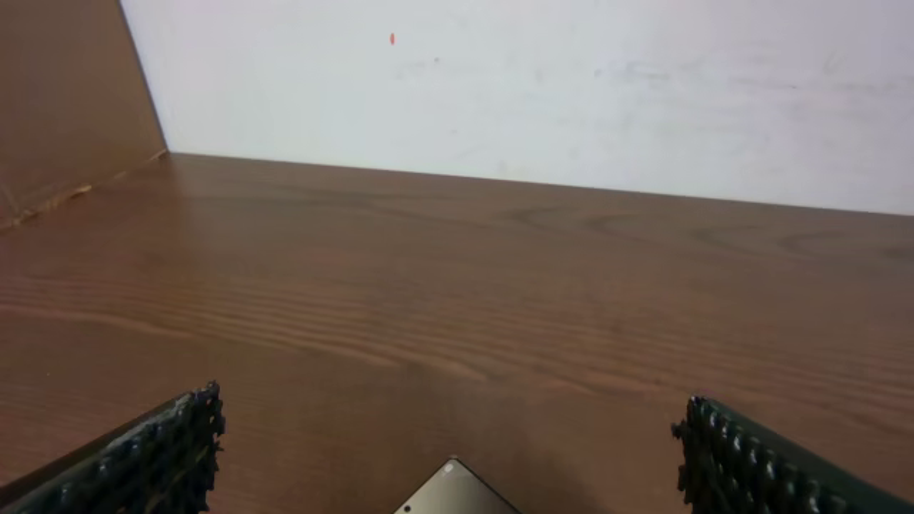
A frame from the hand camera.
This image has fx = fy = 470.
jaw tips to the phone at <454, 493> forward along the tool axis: 92 mm
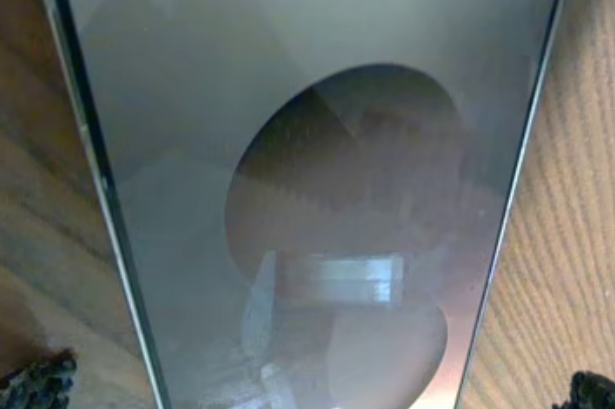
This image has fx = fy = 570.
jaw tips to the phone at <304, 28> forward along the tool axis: 9 mm
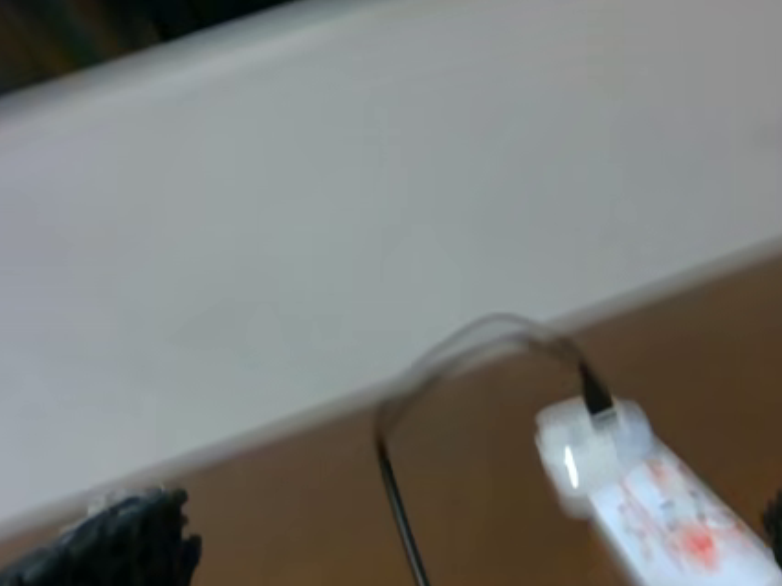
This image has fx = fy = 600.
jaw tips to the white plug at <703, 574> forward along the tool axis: 136 mm
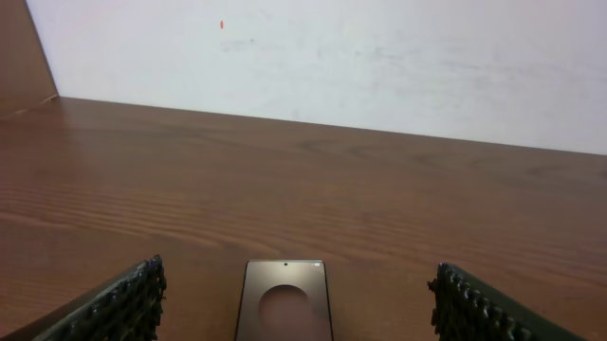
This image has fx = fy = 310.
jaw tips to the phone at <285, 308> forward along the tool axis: 116 mm
